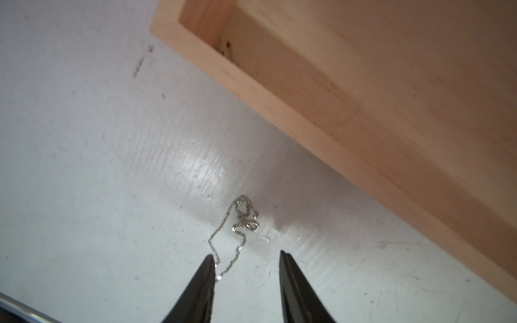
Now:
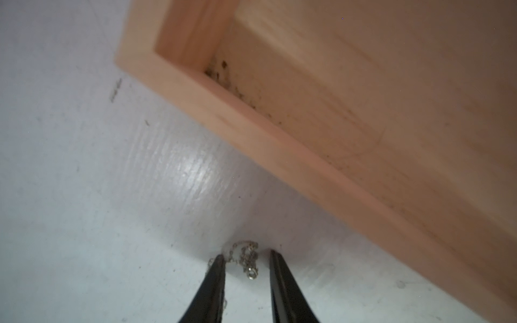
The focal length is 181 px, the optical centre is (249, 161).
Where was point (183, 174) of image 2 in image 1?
[192, 140]
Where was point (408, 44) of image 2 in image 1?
[379, 26]
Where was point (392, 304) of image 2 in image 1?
[375, 263]
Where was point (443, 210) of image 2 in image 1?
[415, 173]
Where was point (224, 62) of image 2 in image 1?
[228, 42]
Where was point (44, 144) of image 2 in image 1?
[76, 114]
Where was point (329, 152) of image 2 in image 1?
[316, 120]
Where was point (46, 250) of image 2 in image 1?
[72, 211]
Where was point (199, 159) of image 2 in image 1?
[206, 127]
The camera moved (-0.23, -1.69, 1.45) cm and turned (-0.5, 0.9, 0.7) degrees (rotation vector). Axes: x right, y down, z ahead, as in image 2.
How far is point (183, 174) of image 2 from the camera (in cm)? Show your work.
Match in image 1: (192, 140)
Lens distortion: small
Corrected for the turn = (192, 140) rotated by (0.5, -0.9, -0.7) degrees = (189, 139)
Parallax in y = 139 − 174 = -35 px
Pixels from centre = 139 − 161 = -22 px
Depth = (focal length × move down − pixels from centre × move ahead) / parallax = (181 × (-1.69) − (-22) × 1.45) / (-35) = (-305.89 − (-31.9)) / (-35) = -273.99 / (-35) = 7.8 cm
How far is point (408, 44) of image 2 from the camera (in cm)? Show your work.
Match in image 1: (379, 26)
Lens distortion: small, but non-square pixels can throw off triangulation
Estimated depth ≈ 6.5 cm
